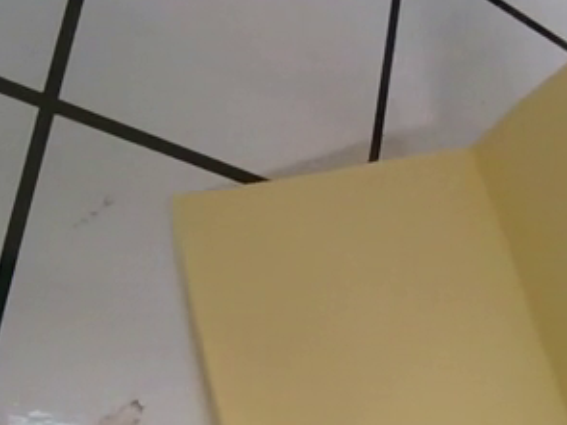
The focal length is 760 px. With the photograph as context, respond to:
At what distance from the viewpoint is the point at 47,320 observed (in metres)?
0.173

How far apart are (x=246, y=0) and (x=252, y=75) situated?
2.2 centimetres

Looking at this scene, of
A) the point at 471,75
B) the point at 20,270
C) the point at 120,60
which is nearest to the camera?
the point at 20,270

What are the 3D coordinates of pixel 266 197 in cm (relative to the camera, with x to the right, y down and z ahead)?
(-0.5, -0.4, 21.2)

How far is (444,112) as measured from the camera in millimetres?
260

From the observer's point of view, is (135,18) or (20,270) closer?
(20,270)

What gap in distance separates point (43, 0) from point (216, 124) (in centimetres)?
5.4

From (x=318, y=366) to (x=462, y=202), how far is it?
3.17 inches

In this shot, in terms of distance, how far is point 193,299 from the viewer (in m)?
0.195

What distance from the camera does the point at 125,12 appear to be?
198 millimetres

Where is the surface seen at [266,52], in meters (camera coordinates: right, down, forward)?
(-0.005, -0.046, 0.222)

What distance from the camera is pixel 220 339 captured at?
0.196 m

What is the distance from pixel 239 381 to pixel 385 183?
79mm

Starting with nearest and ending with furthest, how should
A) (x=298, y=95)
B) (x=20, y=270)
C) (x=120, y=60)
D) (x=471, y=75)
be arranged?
(x=20, y=270), (x=120, y=60), (x=298, y=95), (x=471, y=75)

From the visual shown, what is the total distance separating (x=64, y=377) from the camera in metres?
0.173

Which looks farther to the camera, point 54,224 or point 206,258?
point 206,258

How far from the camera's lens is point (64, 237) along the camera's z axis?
179 mm

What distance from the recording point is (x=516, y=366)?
25.4 cm

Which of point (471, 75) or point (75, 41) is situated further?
point (471, 75)

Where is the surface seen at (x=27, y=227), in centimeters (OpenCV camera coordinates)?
(-5.9, 0.4, 17.5)

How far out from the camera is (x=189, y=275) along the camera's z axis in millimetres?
196

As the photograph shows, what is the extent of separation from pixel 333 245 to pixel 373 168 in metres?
0.031
